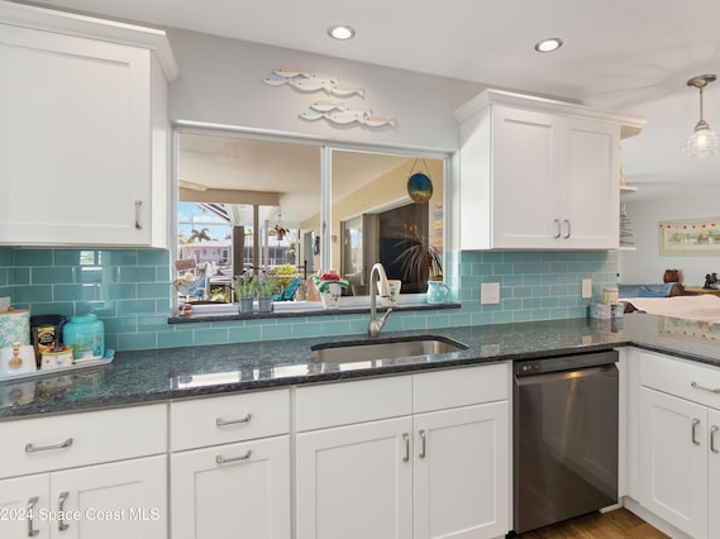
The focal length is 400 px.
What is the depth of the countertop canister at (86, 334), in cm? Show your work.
Endpoints: (83, 314), (83, 361)
Physical span ≈ 18.1 cm
Span in pixels = 361 - 314 = 47 px
Depth = focal length * physical span / span in pixels = 400 * 18.1 / 47 = 154.0 cm
